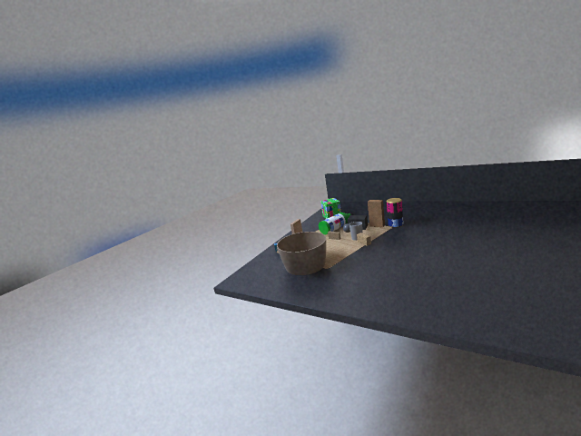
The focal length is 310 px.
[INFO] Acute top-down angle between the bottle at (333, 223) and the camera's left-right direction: 37 deg
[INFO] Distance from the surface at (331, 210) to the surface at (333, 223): 19 cm
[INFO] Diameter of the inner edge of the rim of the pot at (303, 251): 18 cm
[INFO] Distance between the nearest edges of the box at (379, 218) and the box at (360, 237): 16 cm
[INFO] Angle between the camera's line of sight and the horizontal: 18 deg
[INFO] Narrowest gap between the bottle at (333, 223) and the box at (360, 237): 16 cm
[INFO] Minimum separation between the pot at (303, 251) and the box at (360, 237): 18 cm
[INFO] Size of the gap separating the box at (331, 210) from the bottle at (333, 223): 8 cm
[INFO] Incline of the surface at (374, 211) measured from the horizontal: 90 deg
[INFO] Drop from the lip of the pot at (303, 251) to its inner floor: 10 cm
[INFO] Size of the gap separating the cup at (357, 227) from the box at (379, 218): 11 cm
